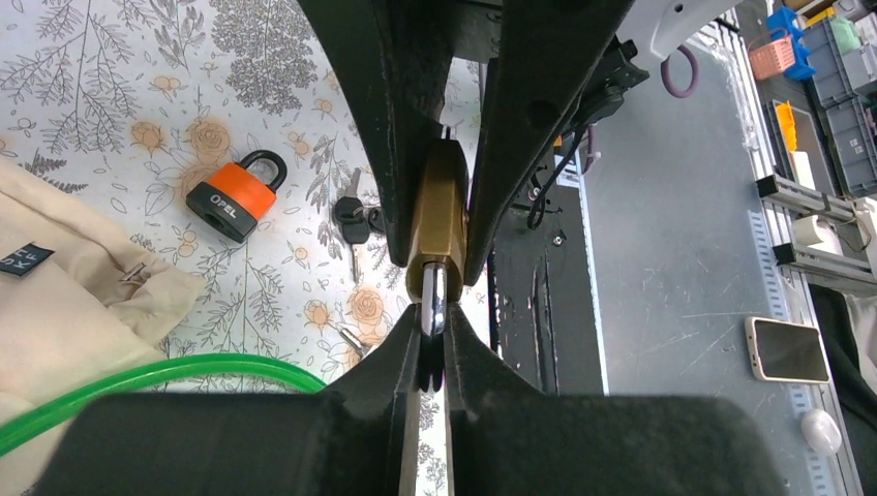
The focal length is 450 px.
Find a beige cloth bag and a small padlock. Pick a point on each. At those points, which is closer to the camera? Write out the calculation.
Beige cloth bag: pixel (86, 320), depth ≈ 23.3 cm
Small padlock: pixel (230, 198), depth ≈ 30.1 cm
Depths: 23.3 < 30.1
Closer: beige cloth bag
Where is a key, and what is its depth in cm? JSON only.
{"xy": [349, 212], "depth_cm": 35.6}
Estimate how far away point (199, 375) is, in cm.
28.4
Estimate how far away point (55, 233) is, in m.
0.252
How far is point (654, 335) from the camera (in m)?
0.490
